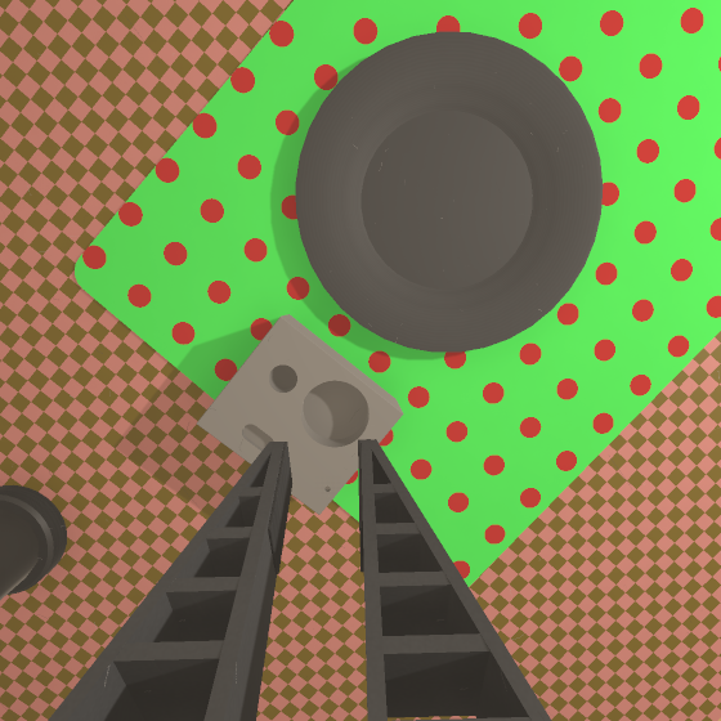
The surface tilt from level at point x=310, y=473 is 0°.
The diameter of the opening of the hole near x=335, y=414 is 5.1 cm.
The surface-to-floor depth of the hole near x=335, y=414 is 2.0 cm.
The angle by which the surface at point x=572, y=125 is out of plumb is 80°.
